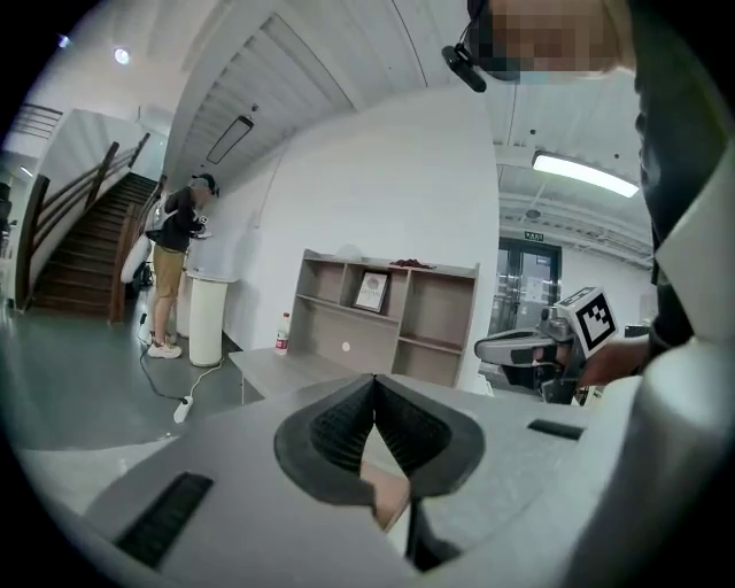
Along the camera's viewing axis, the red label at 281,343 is 33.0 inches out.
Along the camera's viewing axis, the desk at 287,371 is 27.4 inches out.
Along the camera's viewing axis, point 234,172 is 86.1 inches out.
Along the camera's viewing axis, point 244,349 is 54.0 inches out.
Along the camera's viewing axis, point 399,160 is 34.9 inches out.
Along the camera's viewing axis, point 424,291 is 29.9 inches out.
